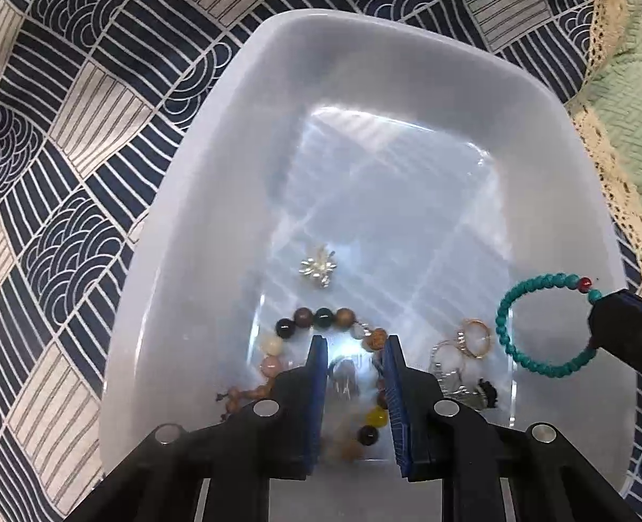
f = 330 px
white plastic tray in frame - YES
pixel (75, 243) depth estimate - 0.163 m
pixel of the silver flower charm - (317, 273)
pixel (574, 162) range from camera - 0.147 m
